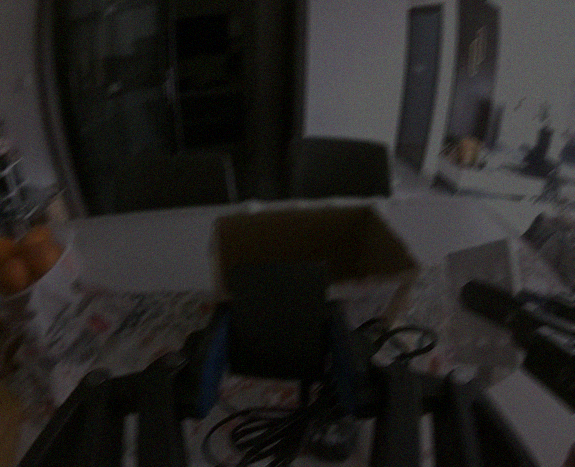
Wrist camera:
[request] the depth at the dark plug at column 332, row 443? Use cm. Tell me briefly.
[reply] 23.5 cm or so.
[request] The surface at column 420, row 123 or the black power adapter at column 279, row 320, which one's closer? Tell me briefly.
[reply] Closer: the black power adapter at column 279, row 320
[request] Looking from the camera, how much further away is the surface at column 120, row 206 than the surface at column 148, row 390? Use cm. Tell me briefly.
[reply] Around 64.2 cm deeper.
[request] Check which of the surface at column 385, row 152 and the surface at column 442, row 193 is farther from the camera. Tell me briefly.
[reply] Looks like the surface at column 442, row 193.
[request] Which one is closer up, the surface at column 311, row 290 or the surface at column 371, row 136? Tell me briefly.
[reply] Looks like the surface at column 311, row 290.
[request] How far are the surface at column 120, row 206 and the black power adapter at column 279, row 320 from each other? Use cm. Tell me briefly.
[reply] About 78.2 cm, straight-line.
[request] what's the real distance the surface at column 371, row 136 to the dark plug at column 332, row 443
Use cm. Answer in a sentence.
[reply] I get 162.4 cm.
